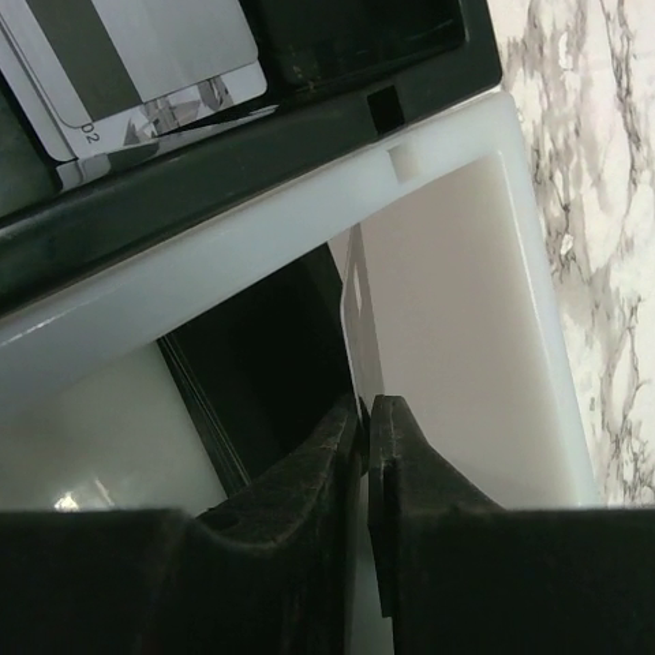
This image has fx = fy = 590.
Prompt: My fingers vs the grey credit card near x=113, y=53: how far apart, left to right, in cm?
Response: 5.7 to the left

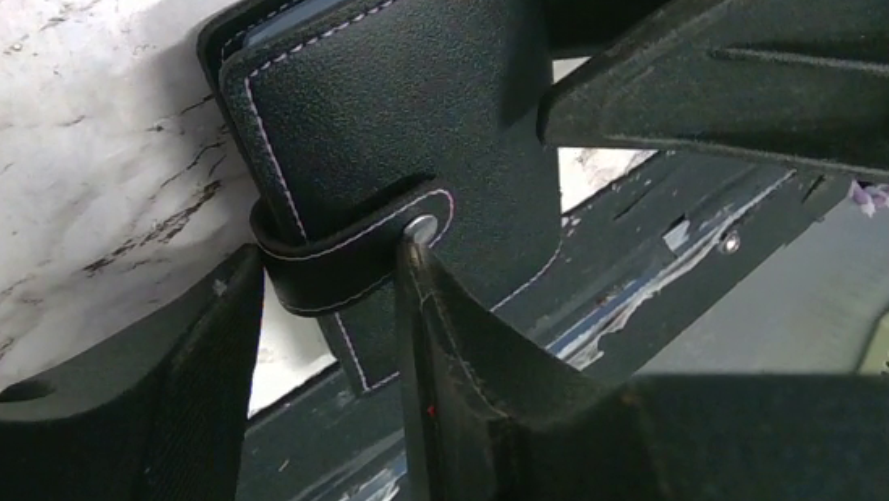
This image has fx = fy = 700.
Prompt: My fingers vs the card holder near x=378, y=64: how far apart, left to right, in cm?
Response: 1.0 to the right

